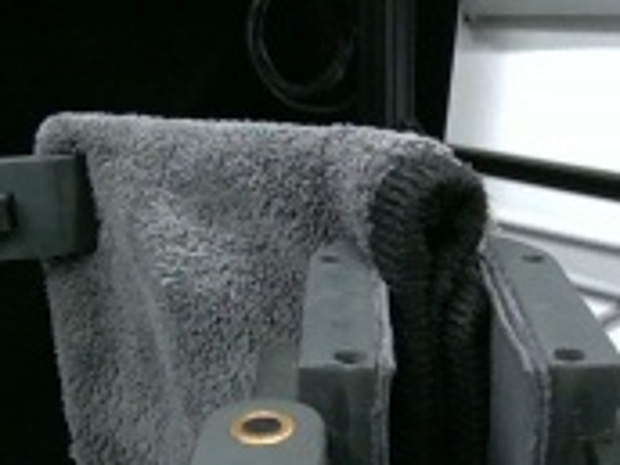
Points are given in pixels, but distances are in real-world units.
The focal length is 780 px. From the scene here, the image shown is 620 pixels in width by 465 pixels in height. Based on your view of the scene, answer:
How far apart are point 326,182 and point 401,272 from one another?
0.086 feet

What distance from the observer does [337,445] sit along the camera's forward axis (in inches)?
3.01

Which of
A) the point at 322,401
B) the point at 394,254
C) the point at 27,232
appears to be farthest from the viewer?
the point at 27,232

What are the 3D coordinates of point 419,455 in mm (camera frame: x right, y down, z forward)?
(13, 26, 90)

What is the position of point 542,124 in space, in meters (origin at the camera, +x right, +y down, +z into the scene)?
(0.464, -0.215, 1.536)

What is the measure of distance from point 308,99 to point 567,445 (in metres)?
1.501

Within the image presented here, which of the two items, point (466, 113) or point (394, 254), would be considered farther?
point (466, 113)

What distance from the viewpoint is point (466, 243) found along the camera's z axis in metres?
0.100

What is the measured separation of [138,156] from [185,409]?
0.181ft

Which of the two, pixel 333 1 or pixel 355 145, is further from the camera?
pixel 333 1

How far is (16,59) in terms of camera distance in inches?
47.56

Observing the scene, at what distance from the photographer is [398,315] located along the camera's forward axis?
95 millimetres

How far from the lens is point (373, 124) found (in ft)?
4.856

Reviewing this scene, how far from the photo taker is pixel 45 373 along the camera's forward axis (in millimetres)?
1421

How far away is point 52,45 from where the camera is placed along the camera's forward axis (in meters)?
1.238

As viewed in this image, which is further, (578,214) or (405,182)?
(578,214)

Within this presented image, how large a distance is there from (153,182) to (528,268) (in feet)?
0.311

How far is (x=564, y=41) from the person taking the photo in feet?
4.816

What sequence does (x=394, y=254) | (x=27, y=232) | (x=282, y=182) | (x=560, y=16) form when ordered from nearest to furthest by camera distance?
(x=394, y=254)
(x=282, y=182)
(x=27, y=232)
(x=560, y=16)

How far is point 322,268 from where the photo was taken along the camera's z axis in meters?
0.099

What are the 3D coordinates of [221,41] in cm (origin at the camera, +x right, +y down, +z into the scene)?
(-15.6, -34.4, 143.5)

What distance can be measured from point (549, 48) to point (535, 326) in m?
1.524

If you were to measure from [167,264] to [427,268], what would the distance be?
0.077m
